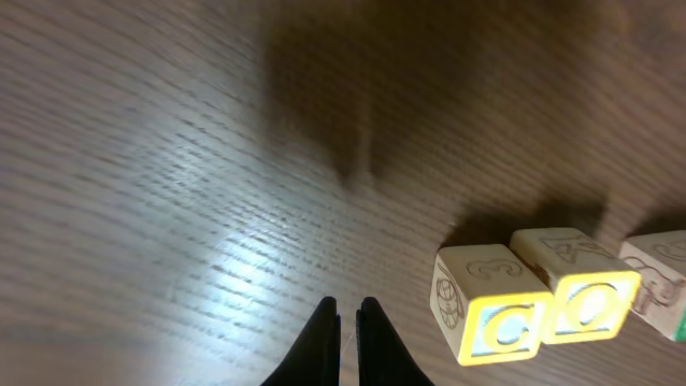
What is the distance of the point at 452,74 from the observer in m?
0.11

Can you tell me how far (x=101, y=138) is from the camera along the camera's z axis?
0.11 metres

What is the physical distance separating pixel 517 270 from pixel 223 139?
110 millimetres

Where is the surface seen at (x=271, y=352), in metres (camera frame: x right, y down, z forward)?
(-0.030, 0.067, 0.147)

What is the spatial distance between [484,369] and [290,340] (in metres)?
0.10

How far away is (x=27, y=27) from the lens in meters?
0.09

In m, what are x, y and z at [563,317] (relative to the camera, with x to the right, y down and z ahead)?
(0.075, 0.043, 0.117)

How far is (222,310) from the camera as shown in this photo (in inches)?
5.35

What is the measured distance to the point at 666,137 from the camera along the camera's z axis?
0.424 ft

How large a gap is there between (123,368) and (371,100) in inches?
5.69

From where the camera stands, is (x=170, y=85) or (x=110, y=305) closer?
(x=170, y=85)

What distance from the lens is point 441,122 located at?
0.12 m

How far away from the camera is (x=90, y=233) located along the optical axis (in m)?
0.12

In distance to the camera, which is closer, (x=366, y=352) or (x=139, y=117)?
(x=366, y=352)

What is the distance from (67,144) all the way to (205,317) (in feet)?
0.25

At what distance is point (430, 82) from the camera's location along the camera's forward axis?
0.11 meters

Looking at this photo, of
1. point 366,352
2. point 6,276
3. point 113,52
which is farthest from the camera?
point 6,276

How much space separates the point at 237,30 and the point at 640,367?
248 millimetres

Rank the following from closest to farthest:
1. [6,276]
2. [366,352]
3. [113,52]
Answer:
[366,352], [113,52], [6,276]

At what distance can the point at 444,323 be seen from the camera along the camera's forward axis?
0.13 meters

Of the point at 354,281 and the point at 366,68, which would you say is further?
the point at 354,281

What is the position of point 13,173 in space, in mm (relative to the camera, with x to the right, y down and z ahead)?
(-101, -6, 107)
